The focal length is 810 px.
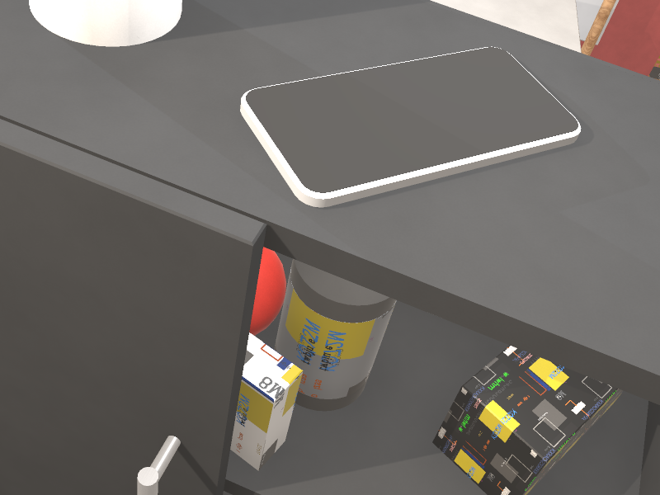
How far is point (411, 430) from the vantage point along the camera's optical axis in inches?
21.56

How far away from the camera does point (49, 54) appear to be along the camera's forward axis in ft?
1.262

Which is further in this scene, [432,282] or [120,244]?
[120,244]

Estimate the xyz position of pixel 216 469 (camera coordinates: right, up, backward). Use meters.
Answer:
(-0.065, -0.127, -0.465)

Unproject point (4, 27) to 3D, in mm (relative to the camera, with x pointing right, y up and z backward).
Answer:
(-157, 106, -393)

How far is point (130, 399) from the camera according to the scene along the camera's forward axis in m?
0.446

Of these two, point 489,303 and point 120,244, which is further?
point 120,244

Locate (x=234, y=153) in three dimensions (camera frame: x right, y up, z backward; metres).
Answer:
(-0.042, 0.042, -0.360)

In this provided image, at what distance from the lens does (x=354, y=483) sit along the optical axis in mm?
514

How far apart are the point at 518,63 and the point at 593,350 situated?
0.180 m

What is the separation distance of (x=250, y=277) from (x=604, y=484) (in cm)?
32.9

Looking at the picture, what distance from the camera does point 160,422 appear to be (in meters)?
0.451

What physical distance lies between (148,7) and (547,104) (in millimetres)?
203

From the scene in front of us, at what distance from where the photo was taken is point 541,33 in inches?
55.80

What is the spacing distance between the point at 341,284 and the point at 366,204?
0.115 m

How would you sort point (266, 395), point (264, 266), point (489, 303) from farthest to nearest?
point (264, 266), point (266, 395), point (489, 303)

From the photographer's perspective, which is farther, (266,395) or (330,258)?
(266,395)

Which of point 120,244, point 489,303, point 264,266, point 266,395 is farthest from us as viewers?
point 264,266

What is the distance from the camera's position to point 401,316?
24.13 inches

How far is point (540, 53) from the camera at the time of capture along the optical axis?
0.461 m

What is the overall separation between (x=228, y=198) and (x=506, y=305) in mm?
122

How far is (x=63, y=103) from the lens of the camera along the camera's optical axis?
36.3cm
